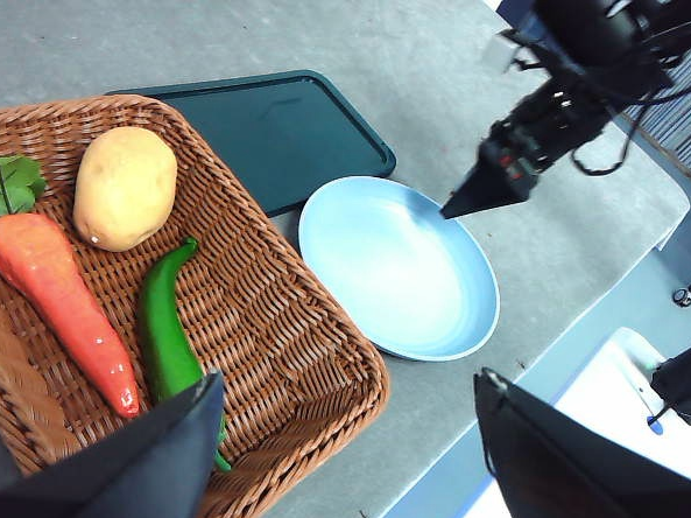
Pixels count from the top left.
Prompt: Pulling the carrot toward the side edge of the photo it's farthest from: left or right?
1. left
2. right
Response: 2

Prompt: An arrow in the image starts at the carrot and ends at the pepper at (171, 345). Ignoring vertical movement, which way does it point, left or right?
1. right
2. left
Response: 1

